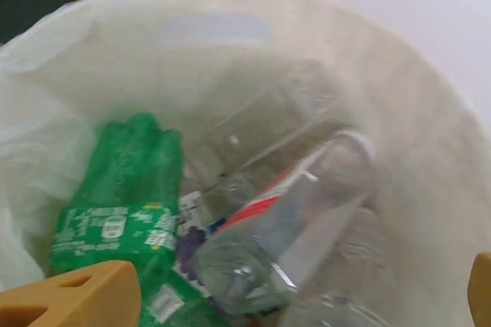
What lateral direction should the gripper take to retreat from the green bottle @ (123, 213)?
right

If someone slid the bin @ (459, 139) over to the green bottle @ (123, 213), would it travel up or down in the frame?
down

Using the green bottle @ (123, 213) as the anchor, say whether the bin @ (459, 139) is right or left of it in the image.
right

